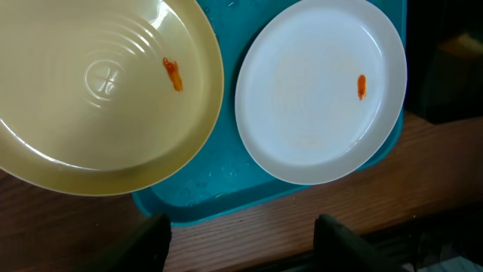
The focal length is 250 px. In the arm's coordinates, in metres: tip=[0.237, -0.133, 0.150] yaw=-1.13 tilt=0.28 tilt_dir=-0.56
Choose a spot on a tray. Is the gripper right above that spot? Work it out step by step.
Tray: at (204, 196)
Where the gripper would land: (205, 127)
Offset right in the picture ≈ -0.003 m
Offset up in the picture ≈ -0.082 m
Picture right, in the arm's axes = (cos(yaw), sin(yaw)) = (cos(-1.13), sin(-1.13)) = (0.427, -0.904)
Picture up, in the arm's axes = (-sin(yaw), cos(yaw)) = (0.904, 0.427)
Move = offset right × picture right + offset up × picture up = -0.003 × (0.427, -0.904) + (-0.082) × (0.904, 0.427) = (-0.075, -0.032) m
Goal = tip + move = (0.237, -0.133) + (-0.075, -0.032) = (0.162, -0.165) m
Length of the move = √((-0.075)² + (-0.032)²) = 0.082 m
Lined up (within 0.02 m)? 0.082 ≥ 0.02, so no
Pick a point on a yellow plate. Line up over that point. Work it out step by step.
Yellow plate: at (98, 98)
Where the gripper would land: (205, 127)
Offset right in the picture ≈ -0.090 m
Offset up in the picture ≈ 0.028 m
Picture right, in the arm's axes = (cos(yaw), sin(yaw)) = (cos(-1.13), sin(-1.13)) = (0.427, -0.904)
Picture up, in the arm's axes = (-sin(yaw), cos(yaw)) = (0.904, 0.427)
Move = offset right × picture right + offset up × picture up = -0.090 × (0.427, -0.904) + 0.028 × (0.904, 0.427) = (-0.013, 0.093) m
Goal = tip + move = (0.237, -0.133) + (-0.013, 0.093) = (0.224, -0.040) m
Length of the move = √((-0.013)² + 0.093²) = 0.094 m
Lined up before the move (within 0.02 m)? 0.094 ≥ 0.02, so no
